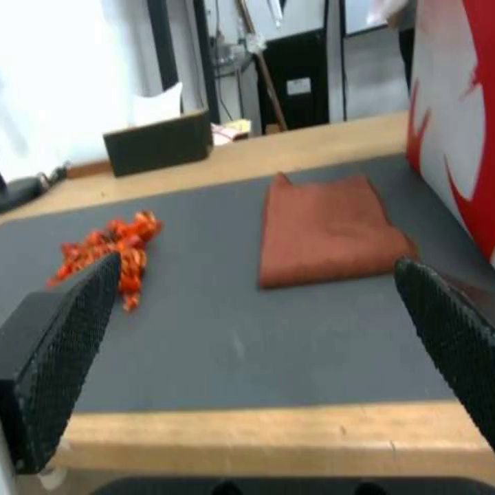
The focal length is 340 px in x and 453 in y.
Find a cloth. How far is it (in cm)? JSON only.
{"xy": [328, 231], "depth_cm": 36.4}
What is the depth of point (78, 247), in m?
0.430
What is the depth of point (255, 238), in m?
0.424
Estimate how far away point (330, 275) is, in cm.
32.3
